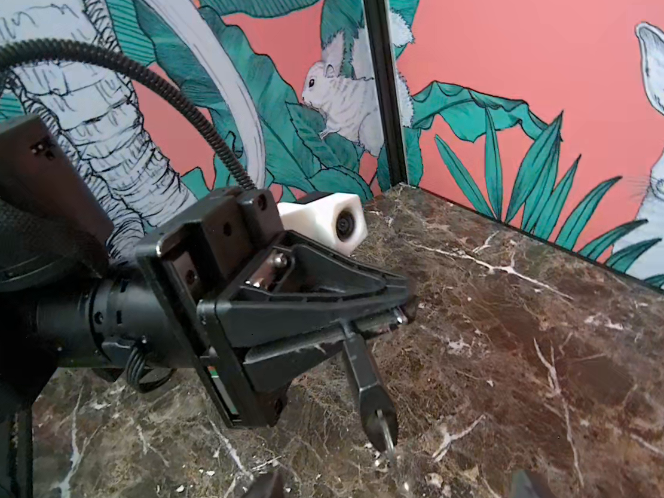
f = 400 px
In the depth comparison of the spot at pixel (229, 417) and the spot at pixel (312, 216), the closer one is the spot at pixel (229, 417).
The real-world distance between the spot at pixel (229, 417) and the spot at pixel (528, 238) is approximately 56.2 centimeters.
The estimated distance from the spot at pixel (568, 214) to the spot at pixel (498, 410) is 33.8 centimeters.
The spot at pixel (639, 58) and the spot at pixel (528, 238) differ in depth, and the closer of them is the spot at pixel (639, 58).
